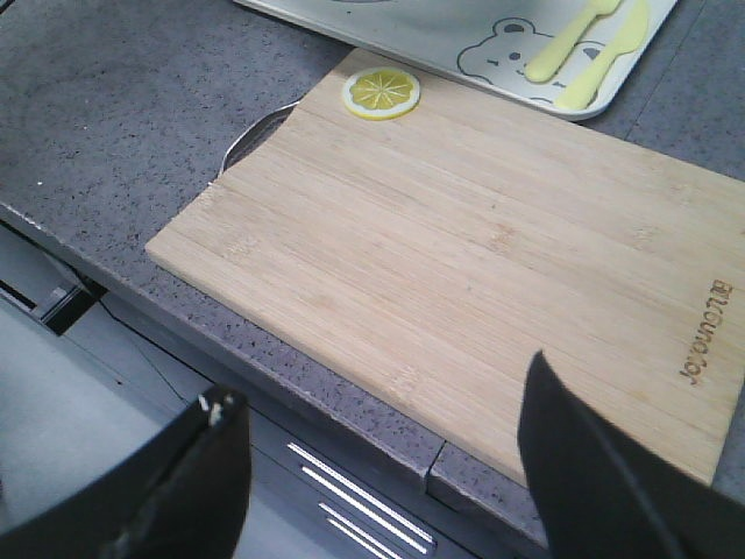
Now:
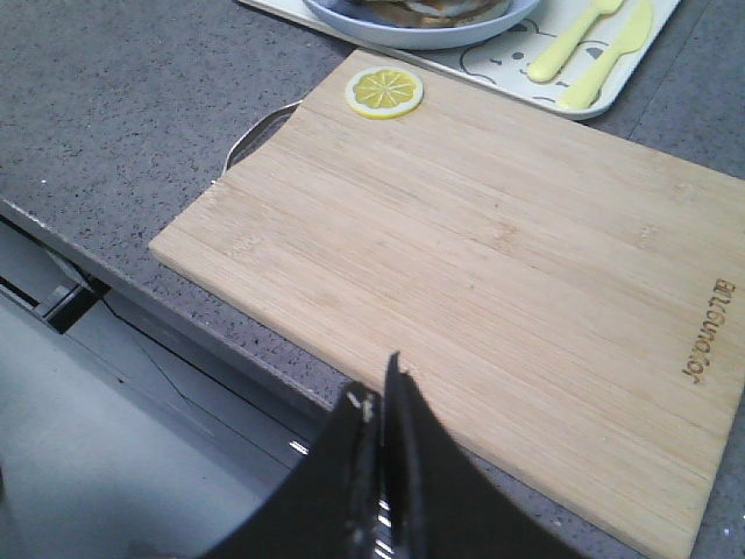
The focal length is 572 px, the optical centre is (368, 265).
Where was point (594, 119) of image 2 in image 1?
[591, 119]
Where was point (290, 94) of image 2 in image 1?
[287, 96]
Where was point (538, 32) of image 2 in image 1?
[535, 32]
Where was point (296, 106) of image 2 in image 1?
[292, 107]
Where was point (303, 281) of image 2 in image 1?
[299, 283]
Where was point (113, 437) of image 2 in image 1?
[112, 438]
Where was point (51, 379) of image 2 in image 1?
[50, 380]
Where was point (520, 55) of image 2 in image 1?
[517, 55]
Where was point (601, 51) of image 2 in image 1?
[597, 52]
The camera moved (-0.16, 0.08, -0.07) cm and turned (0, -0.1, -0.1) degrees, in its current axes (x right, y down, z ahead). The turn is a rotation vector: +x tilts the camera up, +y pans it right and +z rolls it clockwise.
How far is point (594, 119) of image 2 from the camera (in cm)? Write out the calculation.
In image 1: (591, 119)
Lens distortion: small
Without the rotation = (591, 119) rotated by (0, 0.1, 0.1) degrees = (592, 119)
Disparity in x = 592 - 594 = -2 px, too small to triangulate
Depth ≈ 42.8 cm
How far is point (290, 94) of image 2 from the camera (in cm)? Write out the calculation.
In image 1: (287, 96)
Lens distortion: small
Without the rotation = (287, 96) rotated by (0, 0.1, 0.1) degrees = (288, 96)
Disparity in x = 288 - 290 = -2 px, too small to triangulate
Depth ≈ 45.9 cm
